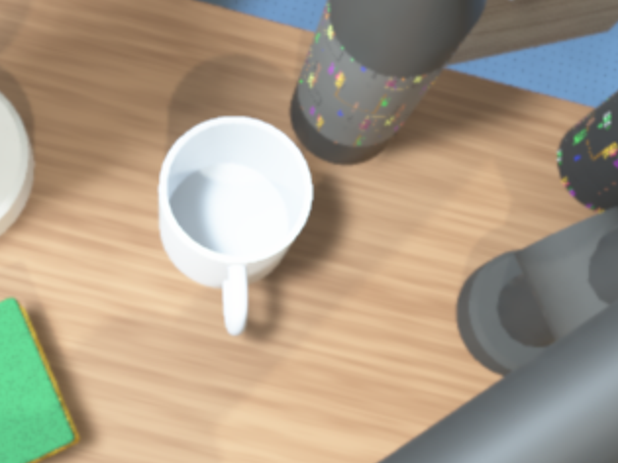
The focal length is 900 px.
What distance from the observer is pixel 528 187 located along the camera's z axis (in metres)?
0.641

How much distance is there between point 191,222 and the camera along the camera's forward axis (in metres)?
0.592

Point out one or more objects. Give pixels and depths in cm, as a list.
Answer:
- mug (232, 206): 59.9 cm

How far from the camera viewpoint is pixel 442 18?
1.416ft

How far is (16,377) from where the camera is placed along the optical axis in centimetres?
51.7

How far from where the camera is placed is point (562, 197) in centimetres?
64.3

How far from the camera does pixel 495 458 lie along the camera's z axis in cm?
32.1

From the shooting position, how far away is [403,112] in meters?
0.539
